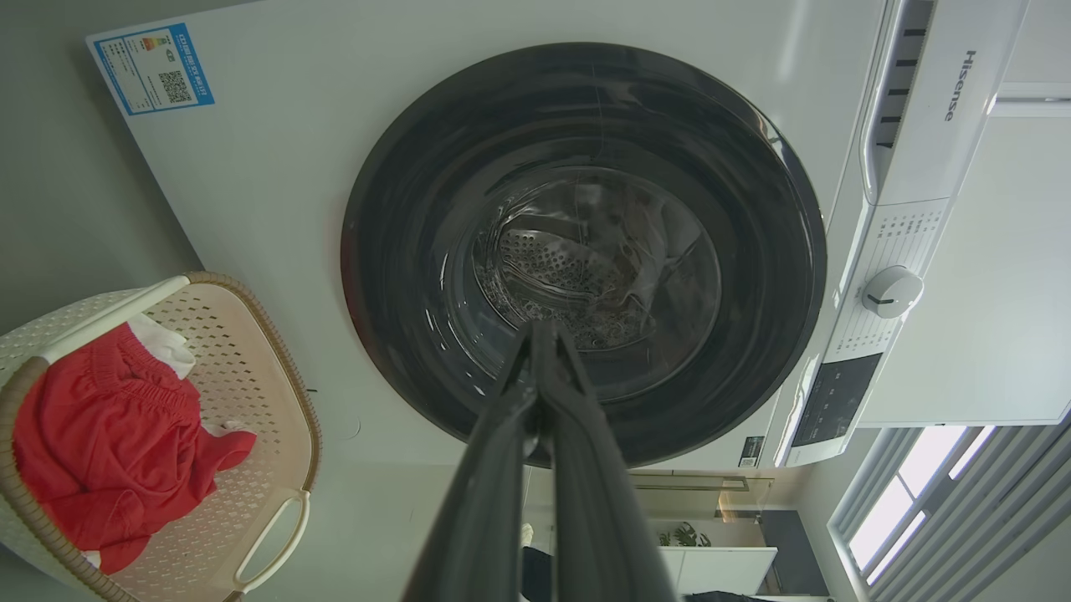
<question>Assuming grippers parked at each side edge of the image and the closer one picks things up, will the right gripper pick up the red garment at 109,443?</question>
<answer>no</answer>
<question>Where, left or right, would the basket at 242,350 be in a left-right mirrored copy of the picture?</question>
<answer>right</answer>
